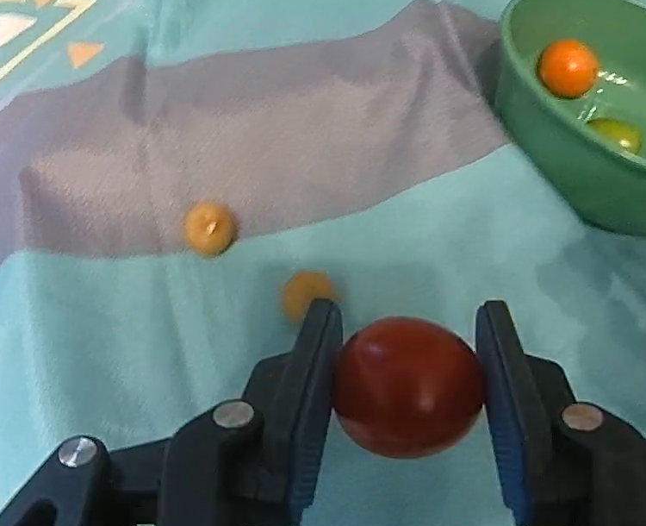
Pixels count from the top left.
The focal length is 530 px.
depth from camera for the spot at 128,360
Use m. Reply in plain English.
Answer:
That's 0.234 m.
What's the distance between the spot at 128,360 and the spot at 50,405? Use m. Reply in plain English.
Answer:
They're about 0.047 m apart.
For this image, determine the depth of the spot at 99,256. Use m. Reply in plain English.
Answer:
Looks like 0.257 m.
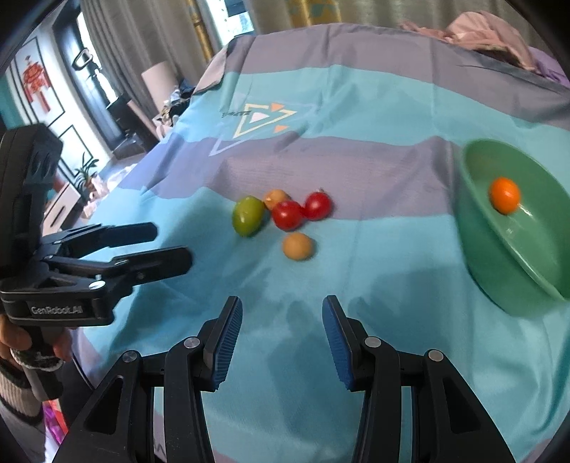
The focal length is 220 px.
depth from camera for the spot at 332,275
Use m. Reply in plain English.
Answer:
That's 0.182 m.
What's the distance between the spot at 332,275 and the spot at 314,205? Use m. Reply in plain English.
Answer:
They're about 0.072 m apart.
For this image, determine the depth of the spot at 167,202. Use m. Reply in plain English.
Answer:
Looks like 0.293 m.
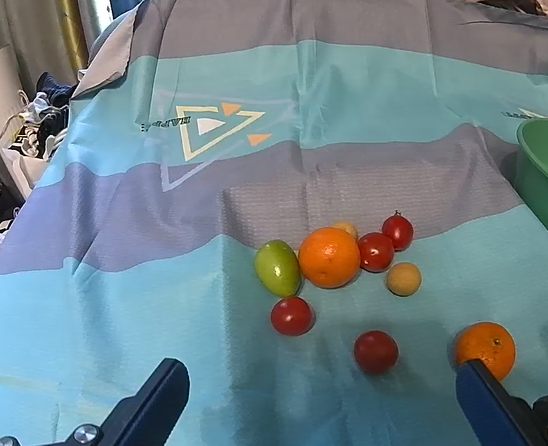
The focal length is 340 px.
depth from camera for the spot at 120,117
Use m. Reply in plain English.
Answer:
That's 0.489 m.
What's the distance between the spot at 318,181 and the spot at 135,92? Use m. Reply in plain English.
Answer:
They're about 0.379 m apart.
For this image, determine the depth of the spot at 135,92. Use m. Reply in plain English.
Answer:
Looks like 0.501 m.
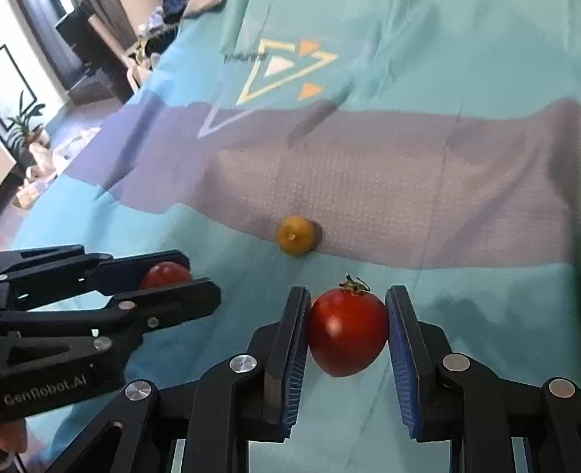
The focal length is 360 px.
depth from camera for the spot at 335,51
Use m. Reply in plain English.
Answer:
That's 0.403 m.
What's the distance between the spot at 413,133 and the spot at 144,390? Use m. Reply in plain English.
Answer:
They're about 0.249 m apart.
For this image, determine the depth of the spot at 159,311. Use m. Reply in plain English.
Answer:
Looks like 0.141 m.
